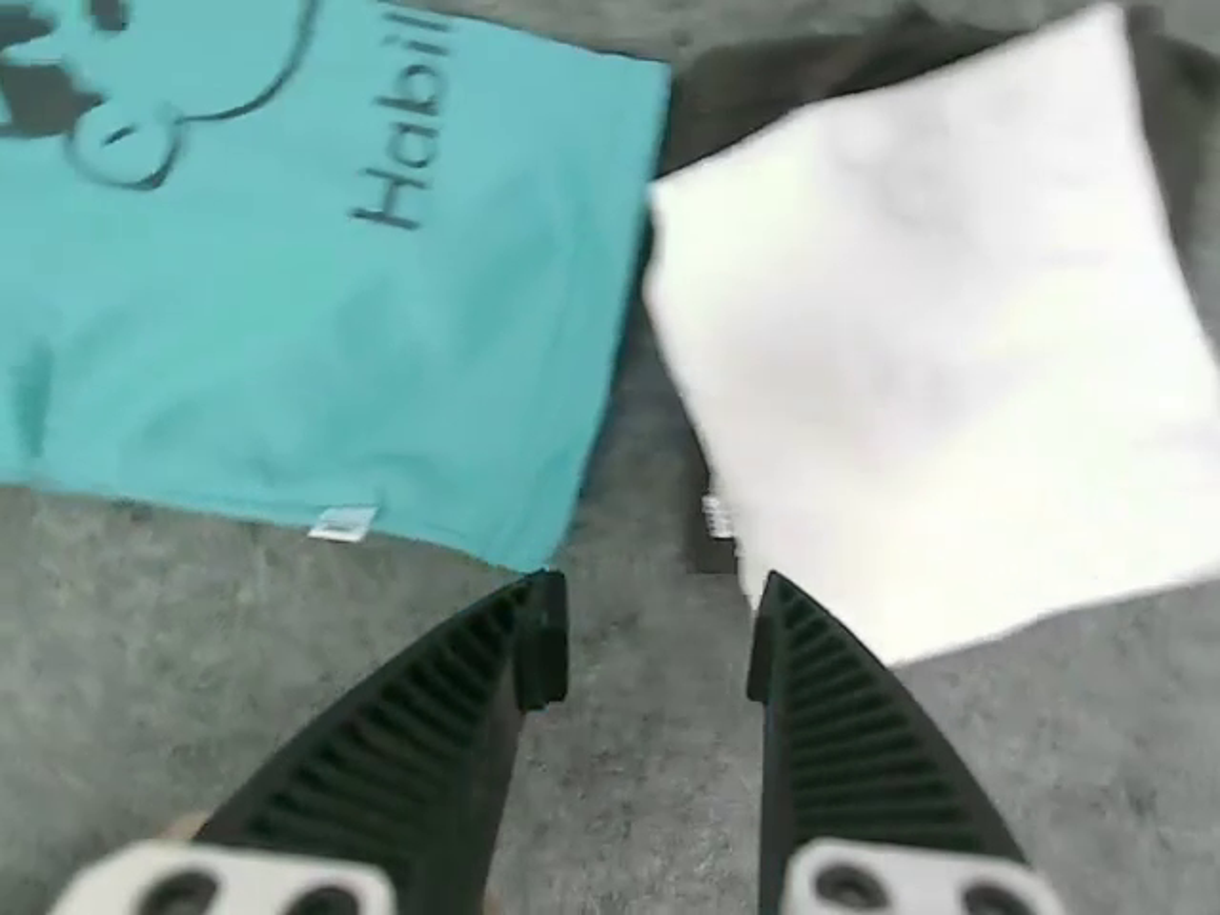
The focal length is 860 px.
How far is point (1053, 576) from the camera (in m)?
0.259
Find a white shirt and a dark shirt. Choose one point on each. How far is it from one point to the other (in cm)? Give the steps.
White shirt: pixel (935, 365), depth ≈ 25.3 cm
Dark shirt: pixel (763, 98), depth ≈ 26.5 cm
Difference in the image plane ≈ 9.5 cm
Depth difference = 26.5 - 25.3 = 1.2 cm
Distance = √(difference in the image plane² + depth difference²) = √(9.5² + 1.2²) = 9.6 cm
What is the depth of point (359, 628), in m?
0.265
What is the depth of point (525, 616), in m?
0.122
